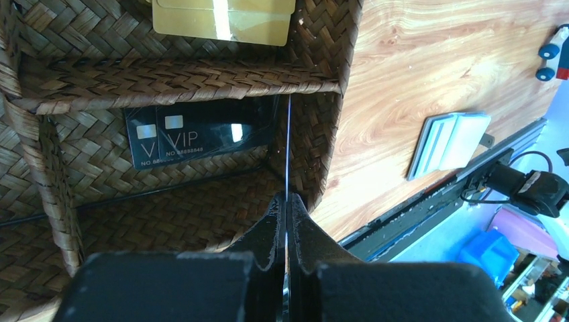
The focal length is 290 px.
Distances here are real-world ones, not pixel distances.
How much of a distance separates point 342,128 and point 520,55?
0.417 m

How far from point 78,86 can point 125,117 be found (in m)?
0.052

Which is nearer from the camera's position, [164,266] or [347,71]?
[164,266]

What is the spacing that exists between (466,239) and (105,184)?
99.4 centimetres

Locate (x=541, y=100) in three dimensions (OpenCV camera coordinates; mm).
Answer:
(603, -153, 688)

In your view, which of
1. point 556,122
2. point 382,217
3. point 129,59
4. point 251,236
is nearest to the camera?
point 251,236

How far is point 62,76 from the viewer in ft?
0.415

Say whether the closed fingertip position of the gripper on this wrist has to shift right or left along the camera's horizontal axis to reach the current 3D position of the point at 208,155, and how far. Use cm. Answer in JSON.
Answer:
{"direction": "left", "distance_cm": 5.8}

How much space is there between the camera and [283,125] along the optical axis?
0.771 feet

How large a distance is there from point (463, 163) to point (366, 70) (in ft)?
1.042

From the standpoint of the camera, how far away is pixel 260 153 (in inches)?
10.27

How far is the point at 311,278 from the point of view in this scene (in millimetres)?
40

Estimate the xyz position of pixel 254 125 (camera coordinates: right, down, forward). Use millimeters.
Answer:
(-27, -29, 221)

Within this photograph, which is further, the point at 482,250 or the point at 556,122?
the point at 482,250

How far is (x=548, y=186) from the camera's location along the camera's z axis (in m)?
0.588

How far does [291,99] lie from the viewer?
21.8cm

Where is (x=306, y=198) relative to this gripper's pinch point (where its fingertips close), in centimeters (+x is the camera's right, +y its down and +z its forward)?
(1.4, 0.9, 7.0)

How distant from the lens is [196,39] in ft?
0.616

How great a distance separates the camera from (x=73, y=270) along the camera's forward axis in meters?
0.128

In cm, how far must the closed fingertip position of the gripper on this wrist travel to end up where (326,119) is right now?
6.8

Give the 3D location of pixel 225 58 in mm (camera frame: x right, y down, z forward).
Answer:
(-44, -72, 198)

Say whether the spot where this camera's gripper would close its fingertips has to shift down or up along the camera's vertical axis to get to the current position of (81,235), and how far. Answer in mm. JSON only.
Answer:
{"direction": "down", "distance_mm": 25}

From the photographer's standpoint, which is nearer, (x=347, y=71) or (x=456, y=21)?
(x=347, y=71)

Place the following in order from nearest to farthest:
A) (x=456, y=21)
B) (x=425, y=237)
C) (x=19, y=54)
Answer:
(x=19, y=54), (x=456, y=21), (x=425, y=237)

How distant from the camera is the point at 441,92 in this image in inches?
15.76

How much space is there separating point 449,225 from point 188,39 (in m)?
0.737

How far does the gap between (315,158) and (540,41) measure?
581 millimetres
